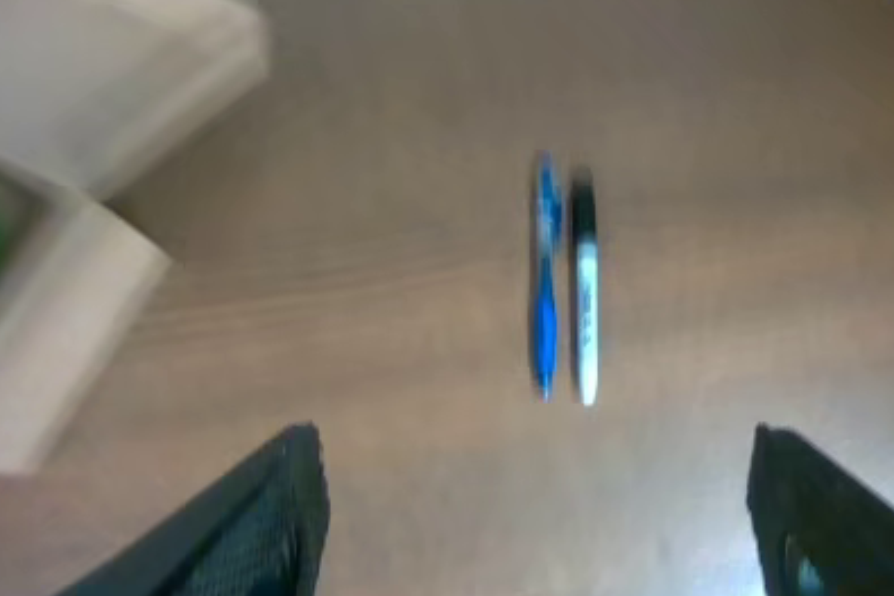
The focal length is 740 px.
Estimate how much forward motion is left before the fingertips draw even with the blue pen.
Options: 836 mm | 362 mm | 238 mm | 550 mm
362 mm
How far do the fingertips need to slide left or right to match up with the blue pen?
Right 4 mm.
